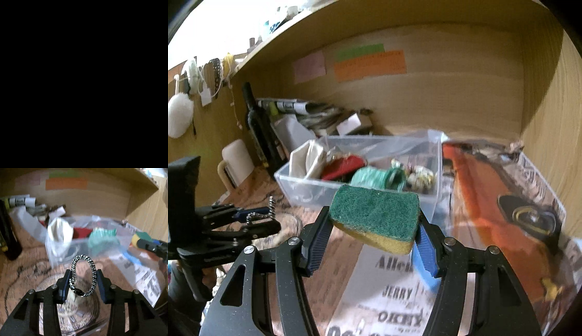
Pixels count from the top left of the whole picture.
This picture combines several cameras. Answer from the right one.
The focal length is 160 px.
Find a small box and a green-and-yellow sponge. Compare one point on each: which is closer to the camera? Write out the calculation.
Small box: at (348, 124), depth ≈ 40.1 cm
Green-and-yellow sponge: at (375, 214), depth ≈ 10.2 cm
Depths: 10.2 < 40.1
Closer: green-and-yellow sponge
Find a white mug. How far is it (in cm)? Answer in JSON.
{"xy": [236, 160], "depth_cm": 32.7}
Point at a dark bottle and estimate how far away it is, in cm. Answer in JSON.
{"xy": [257, 124], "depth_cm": 32.3}
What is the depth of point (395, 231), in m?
0.09
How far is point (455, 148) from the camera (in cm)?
39.4
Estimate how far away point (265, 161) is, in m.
0.36
